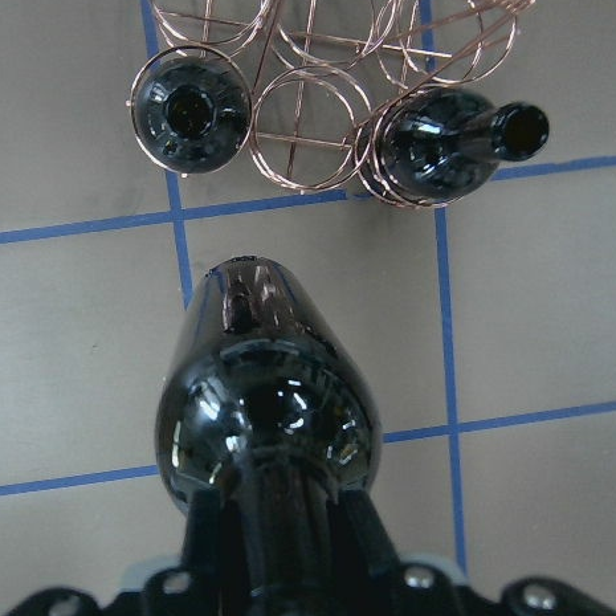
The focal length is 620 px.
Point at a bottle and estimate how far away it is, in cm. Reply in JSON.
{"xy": [444, 141], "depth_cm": 37.4}
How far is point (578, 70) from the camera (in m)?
0.54
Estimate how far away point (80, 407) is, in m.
0.58
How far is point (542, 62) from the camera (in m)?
0.54
